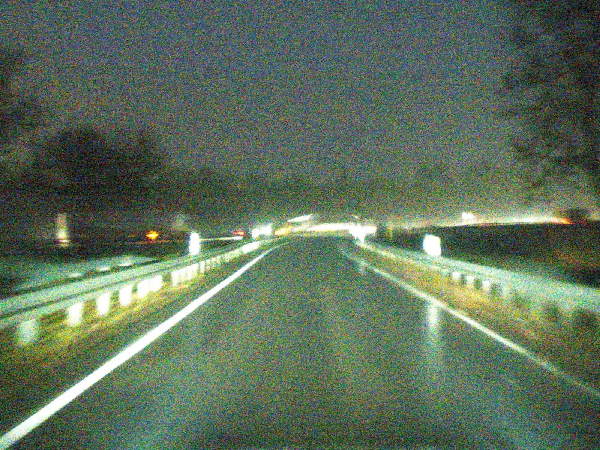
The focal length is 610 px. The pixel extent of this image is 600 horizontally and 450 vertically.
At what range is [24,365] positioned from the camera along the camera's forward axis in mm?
7108

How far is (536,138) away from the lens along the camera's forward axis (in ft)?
50.4

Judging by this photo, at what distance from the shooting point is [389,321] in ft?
34.4

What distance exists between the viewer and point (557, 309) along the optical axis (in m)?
13.1

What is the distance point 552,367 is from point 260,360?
11.2 ft

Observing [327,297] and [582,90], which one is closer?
[582,90]

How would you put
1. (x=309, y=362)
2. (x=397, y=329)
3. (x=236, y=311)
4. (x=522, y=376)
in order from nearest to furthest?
(x=522, y=376) < (x=309, y=362) < (x=397, y=329) < (x=236, y=311)

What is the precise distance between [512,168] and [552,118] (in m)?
2.55

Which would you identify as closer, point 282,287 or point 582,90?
point 582,90

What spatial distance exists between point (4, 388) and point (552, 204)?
1369 cm

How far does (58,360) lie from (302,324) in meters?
3.92

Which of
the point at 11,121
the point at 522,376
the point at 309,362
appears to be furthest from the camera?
the point at 11,121

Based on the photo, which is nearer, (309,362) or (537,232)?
(309,362)

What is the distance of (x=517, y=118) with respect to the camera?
15.4m

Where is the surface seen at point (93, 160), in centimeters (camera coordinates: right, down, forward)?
(-870, -259, 2582)

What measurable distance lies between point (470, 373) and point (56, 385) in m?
4.35

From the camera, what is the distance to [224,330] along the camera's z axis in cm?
944

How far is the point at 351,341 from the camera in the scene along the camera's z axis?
28.1 feet

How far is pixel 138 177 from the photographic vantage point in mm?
26344

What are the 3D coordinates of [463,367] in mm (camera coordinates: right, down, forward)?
(1883, 1562, 6925)

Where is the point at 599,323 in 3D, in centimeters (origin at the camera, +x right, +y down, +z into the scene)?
(574, 179, 1147)

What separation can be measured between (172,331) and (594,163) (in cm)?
890

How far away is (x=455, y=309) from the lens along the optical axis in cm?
1188
